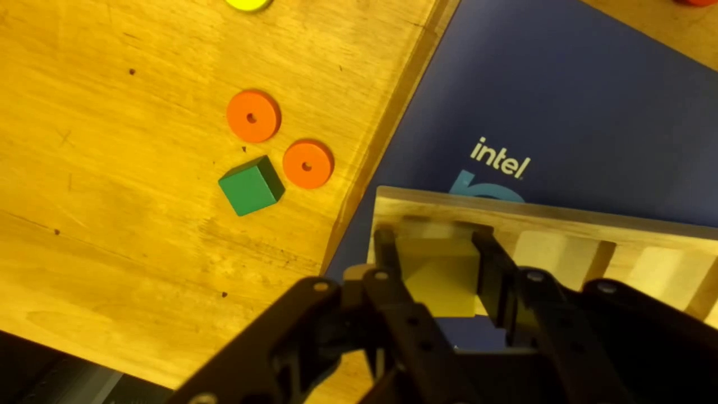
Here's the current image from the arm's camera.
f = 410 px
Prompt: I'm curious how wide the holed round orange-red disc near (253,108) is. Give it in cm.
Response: 3.8 centimetres.

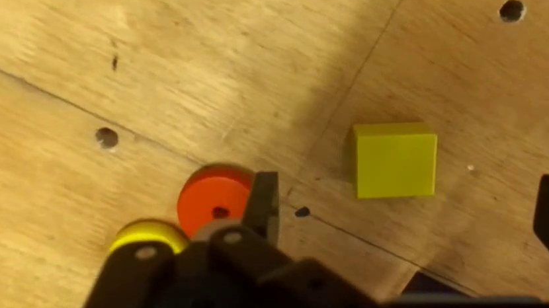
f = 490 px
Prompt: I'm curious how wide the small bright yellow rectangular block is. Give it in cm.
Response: 3.1 centimetres.

